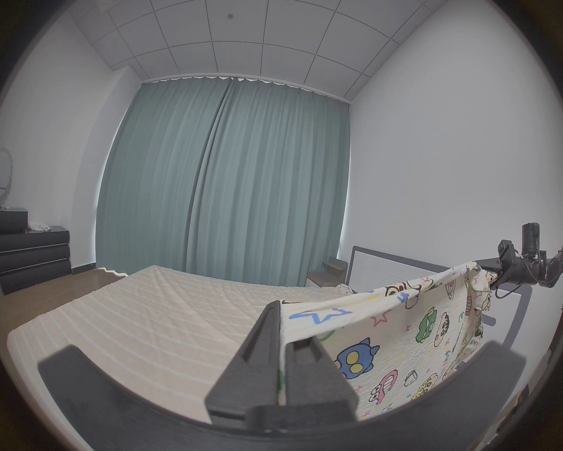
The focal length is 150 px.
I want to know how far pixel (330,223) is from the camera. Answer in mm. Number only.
1772
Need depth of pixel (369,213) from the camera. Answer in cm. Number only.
133.2
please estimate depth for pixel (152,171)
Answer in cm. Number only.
140.6
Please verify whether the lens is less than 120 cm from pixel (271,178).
No.
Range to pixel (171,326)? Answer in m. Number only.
0.541
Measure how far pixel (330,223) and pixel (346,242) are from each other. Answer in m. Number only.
0.286
